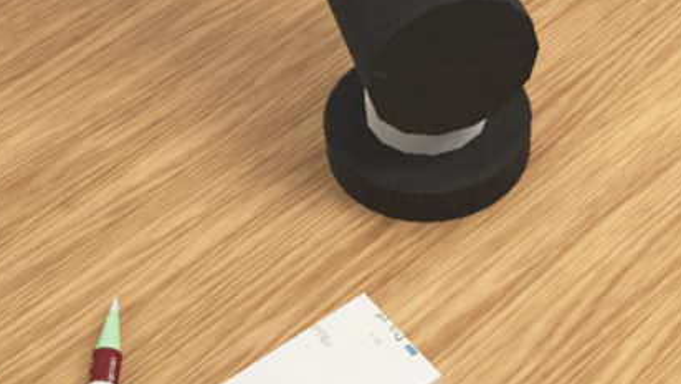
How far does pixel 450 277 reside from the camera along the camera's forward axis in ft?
2.394

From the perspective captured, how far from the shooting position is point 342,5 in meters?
0.692

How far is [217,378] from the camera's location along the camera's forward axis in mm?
698

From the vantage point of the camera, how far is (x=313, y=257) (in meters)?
0.747

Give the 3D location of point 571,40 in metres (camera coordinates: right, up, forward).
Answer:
(0.159, 0.104, 0.852)

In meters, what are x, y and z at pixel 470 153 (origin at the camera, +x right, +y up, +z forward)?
(0.078, 0.023, 0.745)

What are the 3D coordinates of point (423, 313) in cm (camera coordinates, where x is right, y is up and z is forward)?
(4.8, -6.9, 71.5)

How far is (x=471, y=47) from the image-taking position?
0.665 meters

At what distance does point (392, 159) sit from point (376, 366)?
173 mm

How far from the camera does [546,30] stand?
33.88 inches

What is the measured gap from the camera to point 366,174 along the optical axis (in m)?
0.743

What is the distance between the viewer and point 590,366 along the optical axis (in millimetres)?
683

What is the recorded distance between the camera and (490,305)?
2.345 feet
